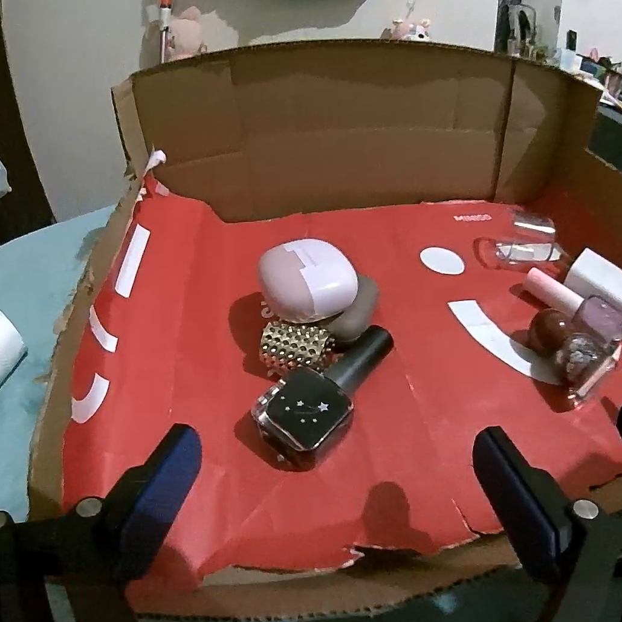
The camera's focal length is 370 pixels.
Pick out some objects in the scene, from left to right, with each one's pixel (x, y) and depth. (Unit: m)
1. gold studded cylinder: [285, 346]; 0.170 m
2. clear glass bottle: [529, 240]; 0.274 m
3. brown ball: [549, 330]; 0.178 m
4. clear glass bottle: [583, 362]; 0.157 m

